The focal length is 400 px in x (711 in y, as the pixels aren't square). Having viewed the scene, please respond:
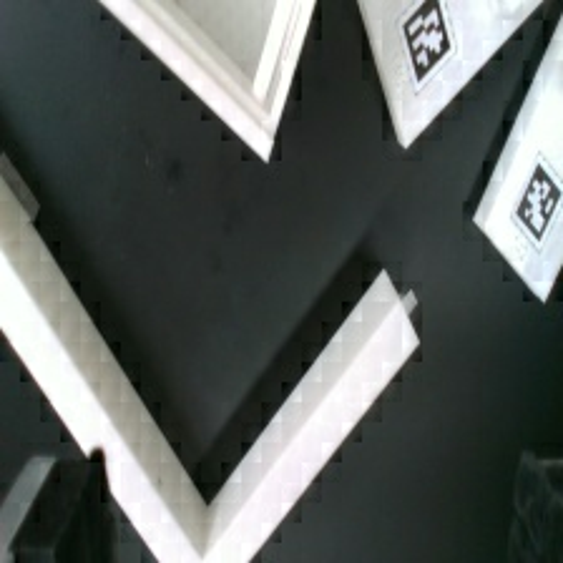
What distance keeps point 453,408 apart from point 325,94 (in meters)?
0.151

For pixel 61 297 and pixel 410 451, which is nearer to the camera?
pixel 61 297

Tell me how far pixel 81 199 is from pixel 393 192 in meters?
0.184

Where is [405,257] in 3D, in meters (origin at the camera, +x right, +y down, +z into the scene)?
(0.076, -0.007, 0.251)

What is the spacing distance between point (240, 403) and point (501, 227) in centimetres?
17.2

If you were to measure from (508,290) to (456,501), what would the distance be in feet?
0.308

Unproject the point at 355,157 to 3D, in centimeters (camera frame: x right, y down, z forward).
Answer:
(4.2, -4.0, 23.7)

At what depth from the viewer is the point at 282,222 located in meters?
0.241

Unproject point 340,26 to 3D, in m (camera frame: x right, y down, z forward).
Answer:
(0.031, -0.079, 0.223)

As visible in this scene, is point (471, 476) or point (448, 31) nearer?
point (448, 31)

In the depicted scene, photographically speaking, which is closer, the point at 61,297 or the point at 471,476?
the point at 61,297

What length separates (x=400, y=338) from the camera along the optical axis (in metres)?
0.226

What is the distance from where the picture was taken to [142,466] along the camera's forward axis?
23.5 centimetres

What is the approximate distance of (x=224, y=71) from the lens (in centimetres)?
17.0

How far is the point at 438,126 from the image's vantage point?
237mm

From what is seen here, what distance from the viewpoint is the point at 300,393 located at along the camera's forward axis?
10.01 inches

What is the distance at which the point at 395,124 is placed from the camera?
225 millimetres

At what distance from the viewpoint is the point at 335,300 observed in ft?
0.830

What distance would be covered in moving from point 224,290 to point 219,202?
0.103 feet

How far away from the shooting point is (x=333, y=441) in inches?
9.29
